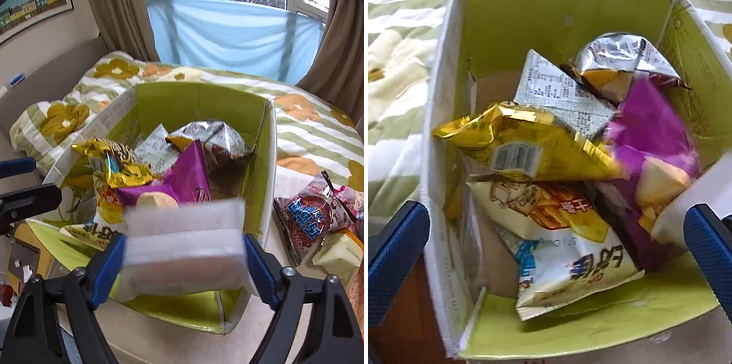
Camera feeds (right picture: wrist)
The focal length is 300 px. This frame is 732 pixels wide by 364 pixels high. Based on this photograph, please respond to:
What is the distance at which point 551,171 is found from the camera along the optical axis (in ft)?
0.686

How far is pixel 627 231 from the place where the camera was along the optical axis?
0.237 m

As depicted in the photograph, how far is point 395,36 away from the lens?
0.599 metres

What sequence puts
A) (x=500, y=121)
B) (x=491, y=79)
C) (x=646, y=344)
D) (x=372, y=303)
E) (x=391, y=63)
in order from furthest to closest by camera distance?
(x=391, y=63), (x=491, y=79), (x=646, y=344), (x=500, y=121), (x=372, y=303)

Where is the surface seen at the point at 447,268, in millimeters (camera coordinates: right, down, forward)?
(-61, 54, 170)

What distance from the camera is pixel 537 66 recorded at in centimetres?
28.1

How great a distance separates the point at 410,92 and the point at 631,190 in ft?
1.674

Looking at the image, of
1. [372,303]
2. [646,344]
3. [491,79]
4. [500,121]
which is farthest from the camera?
[491,79]

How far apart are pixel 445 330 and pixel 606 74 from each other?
245 mm

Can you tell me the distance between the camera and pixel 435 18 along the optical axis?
633 millimetres

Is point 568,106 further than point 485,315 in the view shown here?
Yes

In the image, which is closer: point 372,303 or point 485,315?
point 372,303

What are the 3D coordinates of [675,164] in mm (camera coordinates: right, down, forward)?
(98, -11, 221)

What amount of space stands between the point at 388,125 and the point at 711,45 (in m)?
0.537

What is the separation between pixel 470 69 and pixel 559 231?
0.218 metres

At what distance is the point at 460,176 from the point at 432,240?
9.2 centimetres

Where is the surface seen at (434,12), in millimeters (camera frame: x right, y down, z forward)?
(-303, -414, 639)

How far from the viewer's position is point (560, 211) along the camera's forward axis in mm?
203

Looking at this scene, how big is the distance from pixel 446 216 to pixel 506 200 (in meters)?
0.044

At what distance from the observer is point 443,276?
159mm

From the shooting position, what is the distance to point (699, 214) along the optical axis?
104mm

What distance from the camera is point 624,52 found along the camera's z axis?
27.3 cm

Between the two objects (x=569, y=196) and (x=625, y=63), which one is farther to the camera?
(x=625, y=63)
